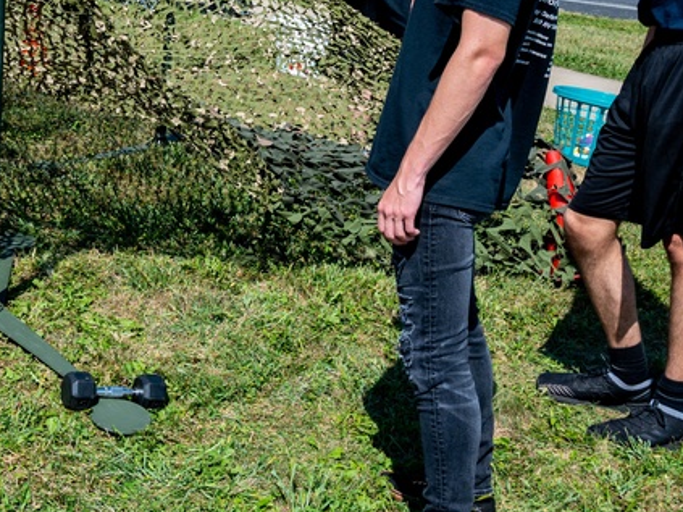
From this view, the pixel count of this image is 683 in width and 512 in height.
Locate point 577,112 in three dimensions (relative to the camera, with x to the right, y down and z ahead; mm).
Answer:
(1083, -676, 5233)

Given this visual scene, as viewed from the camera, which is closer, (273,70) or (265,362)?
(265,362)

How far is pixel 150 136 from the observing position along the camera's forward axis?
574cm

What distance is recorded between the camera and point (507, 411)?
3516 mm

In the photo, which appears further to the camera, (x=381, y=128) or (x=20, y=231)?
(x=20, y=231)

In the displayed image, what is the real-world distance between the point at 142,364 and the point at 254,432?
51 cm

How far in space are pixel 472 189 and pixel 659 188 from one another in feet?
3.52

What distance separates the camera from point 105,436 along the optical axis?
3.07 metres

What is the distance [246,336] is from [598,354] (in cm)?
122

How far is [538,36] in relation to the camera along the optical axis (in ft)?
7.65

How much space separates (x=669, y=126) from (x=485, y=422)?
101 centimetres

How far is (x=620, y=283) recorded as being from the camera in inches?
135

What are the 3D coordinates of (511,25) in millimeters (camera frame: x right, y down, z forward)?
(327, -451, 2157)

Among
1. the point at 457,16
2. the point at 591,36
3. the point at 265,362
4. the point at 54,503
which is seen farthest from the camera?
the point at 591,36

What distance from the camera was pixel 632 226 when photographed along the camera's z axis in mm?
5374

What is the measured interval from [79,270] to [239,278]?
63 cm

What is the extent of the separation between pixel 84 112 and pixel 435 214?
4.28m

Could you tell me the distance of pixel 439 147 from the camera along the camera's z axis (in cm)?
224

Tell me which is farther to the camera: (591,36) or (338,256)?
(591,36)

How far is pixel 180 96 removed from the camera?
3.91m

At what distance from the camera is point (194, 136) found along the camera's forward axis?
158 inches

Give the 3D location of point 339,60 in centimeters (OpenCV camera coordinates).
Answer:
(-1, -84, 467)

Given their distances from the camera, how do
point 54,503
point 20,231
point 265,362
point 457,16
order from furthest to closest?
point 20,231
point 265,362
point 54,503
point 457,16
